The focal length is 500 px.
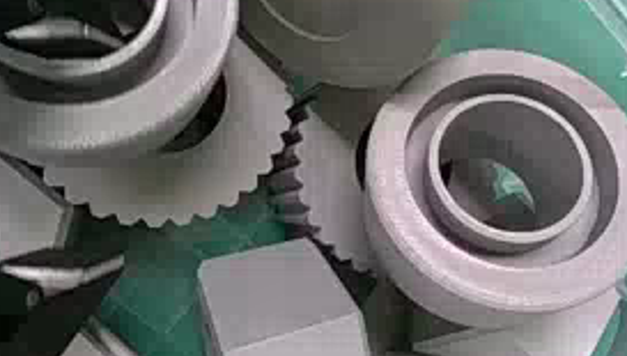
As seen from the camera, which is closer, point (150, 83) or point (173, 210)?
point (150, 83)

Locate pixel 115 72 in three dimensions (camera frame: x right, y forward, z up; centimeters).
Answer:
(-6.0, 15.1, 3.2)

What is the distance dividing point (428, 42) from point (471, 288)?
80 millimetres

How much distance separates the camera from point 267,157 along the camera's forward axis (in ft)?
0.690

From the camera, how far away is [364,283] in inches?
10.51

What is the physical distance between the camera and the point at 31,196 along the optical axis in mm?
179

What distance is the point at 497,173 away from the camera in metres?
0.241

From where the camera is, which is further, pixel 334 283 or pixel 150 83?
pixel 334 283

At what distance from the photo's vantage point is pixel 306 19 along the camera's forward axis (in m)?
0.187

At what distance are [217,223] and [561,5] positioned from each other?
0.180m

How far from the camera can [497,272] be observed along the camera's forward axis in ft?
0.515

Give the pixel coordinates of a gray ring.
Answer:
(200, 12)

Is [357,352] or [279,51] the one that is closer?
[357,352]

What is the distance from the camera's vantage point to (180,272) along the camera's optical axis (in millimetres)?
244

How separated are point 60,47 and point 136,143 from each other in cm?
3.7

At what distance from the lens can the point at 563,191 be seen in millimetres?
187

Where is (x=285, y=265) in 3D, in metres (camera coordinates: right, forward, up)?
(-0.011, 0.199, -0.034)

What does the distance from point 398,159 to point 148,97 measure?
84 millimetres
